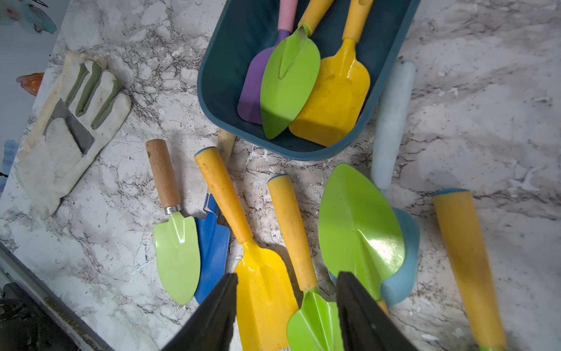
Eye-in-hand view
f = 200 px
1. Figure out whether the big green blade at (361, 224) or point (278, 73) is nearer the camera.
the big green blade at (361, 224)
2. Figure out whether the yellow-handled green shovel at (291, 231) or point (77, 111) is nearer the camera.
the yellow-handled green shovel at (291, 231)
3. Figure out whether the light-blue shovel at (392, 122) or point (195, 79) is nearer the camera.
the light-blue shovel at (392, 122)
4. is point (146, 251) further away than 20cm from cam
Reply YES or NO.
YES
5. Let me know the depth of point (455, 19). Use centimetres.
~19.0cm
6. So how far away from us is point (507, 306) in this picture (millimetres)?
~154mm
